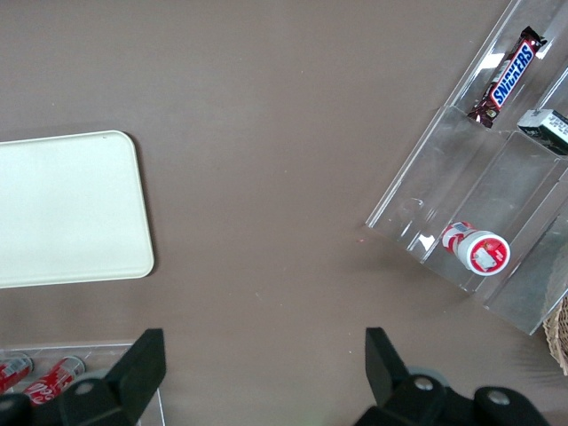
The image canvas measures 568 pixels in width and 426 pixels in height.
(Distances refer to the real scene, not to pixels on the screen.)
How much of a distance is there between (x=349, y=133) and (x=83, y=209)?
1.564 ft

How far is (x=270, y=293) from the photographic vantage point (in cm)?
63.3

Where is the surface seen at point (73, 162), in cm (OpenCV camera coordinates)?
(-37.1, -8.2, 60.9)

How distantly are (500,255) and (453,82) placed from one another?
0.944 ft

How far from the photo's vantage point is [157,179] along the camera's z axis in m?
0.606

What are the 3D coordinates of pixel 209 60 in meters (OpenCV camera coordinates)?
(-0.127, -0.239, 0.565)

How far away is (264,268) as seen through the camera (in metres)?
0.625

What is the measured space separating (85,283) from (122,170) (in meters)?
0.228

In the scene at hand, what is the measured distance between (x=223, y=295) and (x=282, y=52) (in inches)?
16.76

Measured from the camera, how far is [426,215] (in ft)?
1.927

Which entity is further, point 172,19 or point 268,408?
point 268,408

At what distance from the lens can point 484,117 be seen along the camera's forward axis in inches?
19.74

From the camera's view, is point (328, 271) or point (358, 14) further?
point (328, 271)

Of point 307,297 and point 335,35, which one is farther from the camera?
point 307,297

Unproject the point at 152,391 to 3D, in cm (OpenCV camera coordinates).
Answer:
(-5.1, 6.8, 13.3)

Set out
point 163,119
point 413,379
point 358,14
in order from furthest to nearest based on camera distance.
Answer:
point 163,119 → point 358,14 → point 413,379

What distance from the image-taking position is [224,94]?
57.2 cm

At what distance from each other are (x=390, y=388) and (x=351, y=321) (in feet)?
1.825

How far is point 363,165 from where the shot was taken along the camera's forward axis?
581 mm

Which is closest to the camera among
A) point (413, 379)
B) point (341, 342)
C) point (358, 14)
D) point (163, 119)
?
point (413, 379)

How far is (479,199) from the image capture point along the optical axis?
0.575 m

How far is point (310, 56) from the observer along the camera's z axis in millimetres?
554

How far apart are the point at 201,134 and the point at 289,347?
0.413m
